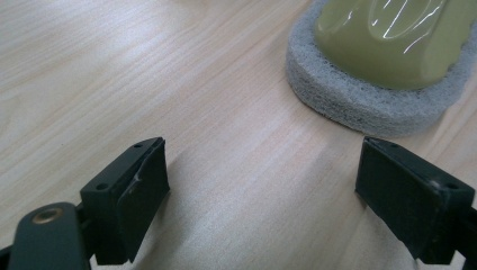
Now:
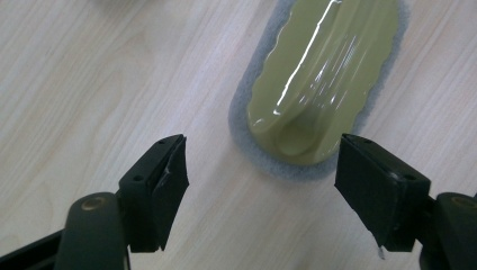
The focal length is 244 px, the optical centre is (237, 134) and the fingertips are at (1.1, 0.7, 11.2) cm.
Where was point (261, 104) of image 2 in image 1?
[337, 7]
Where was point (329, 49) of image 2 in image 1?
out of view
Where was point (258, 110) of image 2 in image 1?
[333, 14]
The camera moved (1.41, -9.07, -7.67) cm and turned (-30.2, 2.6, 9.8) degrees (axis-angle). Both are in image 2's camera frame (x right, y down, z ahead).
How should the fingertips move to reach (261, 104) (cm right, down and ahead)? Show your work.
In image 1: (337, 7)
Lens distortion: small
With the camera's turn undone = (337, 7) rotated by (30.2, -2.6, -9.8) degrees = (334, -276)
Parallax in y = -276 - 104 = -380 px
Pixels from centre = -276 - 134 = -410 px
Depth = (focal length * move down - pixels from centre * move ahead) / parallax = (244 * (-9.07) - (-410) * (-7.67)) / (-380) = (-2213.08 - 3144.7) / (-380) = -5357.78 / (-380) = 14.1 cm
Right of the camera = (x - centre x) * depth / focal length = (261 - 237) * 14.1 / 244 = 1.4 cm
Down from the camera = (y - centre y) * depth / focal length = (104 - 134) * 14.1 / 244 = -1.7 cm
Offset = (right, down, depth) - fingertips = (1.4, -1.7, 14.1) - (1.1, 0.7, 11.2) = (0.3, -2.4, 2.9) cm
Between the fingers? no
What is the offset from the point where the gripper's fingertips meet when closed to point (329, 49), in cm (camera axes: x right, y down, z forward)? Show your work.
In image 1: out of view, so can't triangulate
Depth by eye ~ 13.1 cm
Right of the camera = (x - centre x) * depth / focal length = (329 - 237) * 13.1 / 244 = 4.9 cm
Down from the camera = (y - centre y) * depth / focal length = (49 - 134) * 13.1 / 244 = -4.6 cm
Offset = (right, down, depth) - fingertips = (4.9, -4.6, 13.1) - (1.1, 0.7, 11.2) = (3.8, -5.3, 1.9) cm
Between the fingers? no
